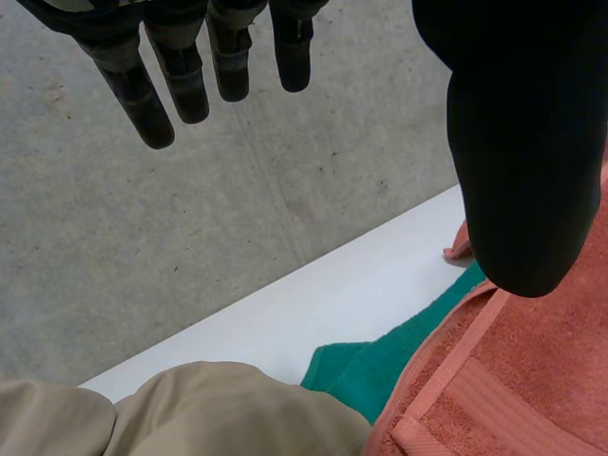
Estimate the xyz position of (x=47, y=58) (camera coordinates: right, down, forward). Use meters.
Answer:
(-0.367, -0.247, 0.528)

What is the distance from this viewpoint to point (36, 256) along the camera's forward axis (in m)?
0.547

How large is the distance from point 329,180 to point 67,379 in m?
0.546

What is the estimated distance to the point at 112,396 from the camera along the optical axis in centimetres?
52.2

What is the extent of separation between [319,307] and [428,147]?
44.4cm

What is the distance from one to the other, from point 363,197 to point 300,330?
331 mm

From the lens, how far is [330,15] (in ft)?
2.213

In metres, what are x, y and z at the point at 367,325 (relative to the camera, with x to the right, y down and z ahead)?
(0.077, 0.117, 0.461)

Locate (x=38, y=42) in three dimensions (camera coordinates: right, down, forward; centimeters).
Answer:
(-37.7, -26.7, 52.3)

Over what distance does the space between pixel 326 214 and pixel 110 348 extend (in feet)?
1.417

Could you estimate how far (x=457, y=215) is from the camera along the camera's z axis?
0.665 metres

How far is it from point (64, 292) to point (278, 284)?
336 millimetres

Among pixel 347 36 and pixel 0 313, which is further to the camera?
pixel 347 36

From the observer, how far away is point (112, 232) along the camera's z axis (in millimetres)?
580

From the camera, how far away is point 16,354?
54.9cm

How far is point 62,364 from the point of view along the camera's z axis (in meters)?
0.573

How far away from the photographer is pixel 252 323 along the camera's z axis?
0.568m

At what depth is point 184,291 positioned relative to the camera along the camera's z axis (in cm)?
63.0

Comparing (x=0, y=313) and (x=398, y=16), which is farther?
(x=398, y=16)

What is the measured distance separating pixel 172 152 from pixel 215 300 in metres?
0.260

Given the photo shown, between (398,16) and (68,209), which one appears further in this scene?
(398,16)
